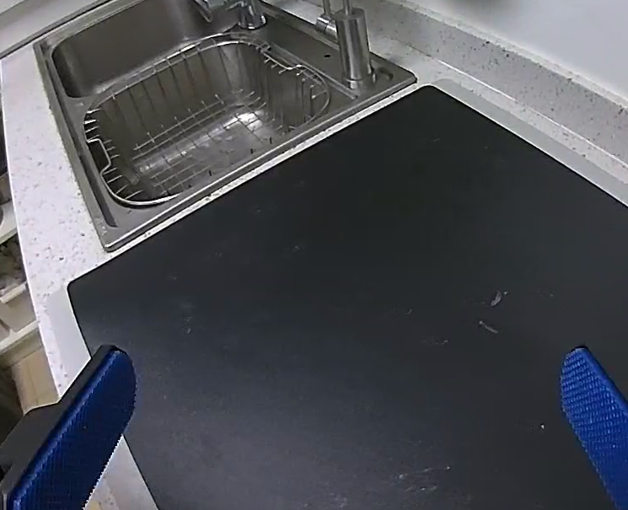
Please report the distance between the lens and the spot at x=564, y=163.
0.446 metres
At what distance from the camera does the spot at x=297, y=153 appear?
0.519 metres
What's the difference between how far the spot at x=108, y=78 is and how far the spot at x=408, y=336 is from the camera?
0.661 metres
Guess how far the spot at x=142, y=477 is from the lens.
0.330 metres
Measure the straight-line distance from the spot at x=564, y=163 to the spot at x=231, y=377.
0.355 metres
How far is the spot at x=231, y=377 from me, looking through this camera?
0.371 metres
